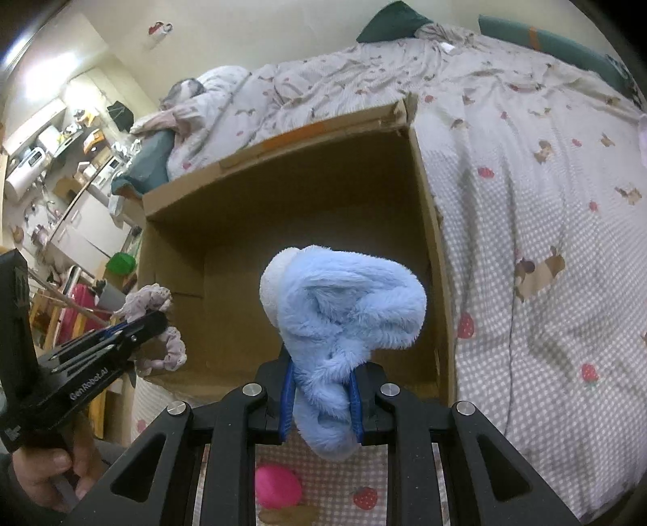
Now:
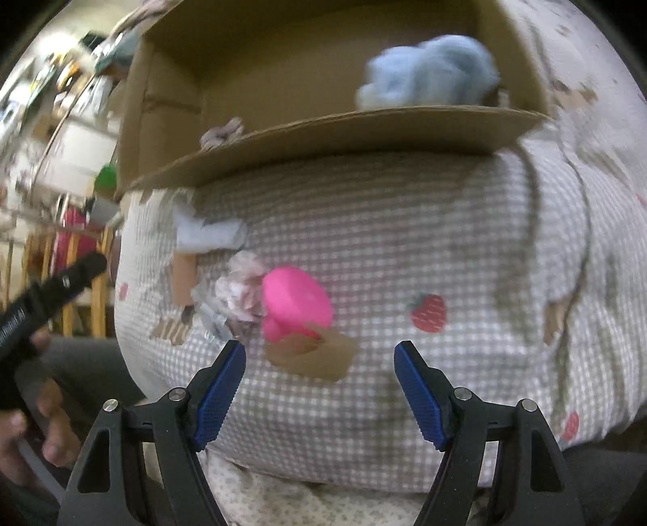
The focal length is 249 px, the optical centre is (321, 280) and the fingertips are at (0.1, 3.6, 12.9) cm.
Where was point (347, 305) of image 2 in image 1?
[312, 488]
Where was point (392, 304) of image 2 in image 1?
[341, 491]
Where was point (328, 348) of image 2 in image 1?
[295, 519]
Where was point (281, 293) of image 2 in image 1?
[266, 483]
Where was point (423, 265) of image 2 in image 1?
[362, 471]
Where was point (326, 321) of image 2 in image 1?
[296, 500]
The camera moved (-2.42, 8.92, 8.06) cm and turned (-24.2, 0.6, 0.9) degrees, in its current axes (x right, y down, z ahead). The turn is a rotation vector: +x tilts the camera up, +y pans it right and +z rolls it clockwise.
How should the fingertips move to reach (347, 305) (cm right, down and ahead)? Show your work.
In image 1: (312, 488)
Lens distortion: too large to triangulate
Estimated depth ~ 15.2 cm
Right of the camera = (x - centre x) * depth / focal length = (347 - 321) * 15.2 / 249 = 1.6 cm
Down from the camera = (y - centre y) * depth / focal length = (305 - 280) * 15.2 / 249 = 1.5 cm
From the fingertips = (right, down, depth) - fingertips = (1.6, 1.5, 15.2) - (0.1, 3.6, 12.9) = (1.5, -2.1, 2.3) cm
Would the fingertips close on that exact spot? no
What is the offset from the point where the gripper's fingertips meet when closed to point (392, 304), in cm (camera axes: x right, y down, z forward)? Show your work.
In image 1: (341, 491)
Lens distortion: too large to triangulate
Estimated depth ~ 14.3 cm
Right of the camera = (x - centre x) * depth / focal length = (392 - 321) * 14.3 / 249 = 4.1 cm
Down from the camera = (y - centre y) * depth / focal length = (304 - 280) * 14.3 / 249 = 1.4 cm
From the fingertips = (right, down, depth) - fingertips = (4.1, 1.4, 14.3) - (0.1, 3.6, 12.9) = (4.0, -2.2, 1.4) cm
Would the fingertips close on that exact spot? no
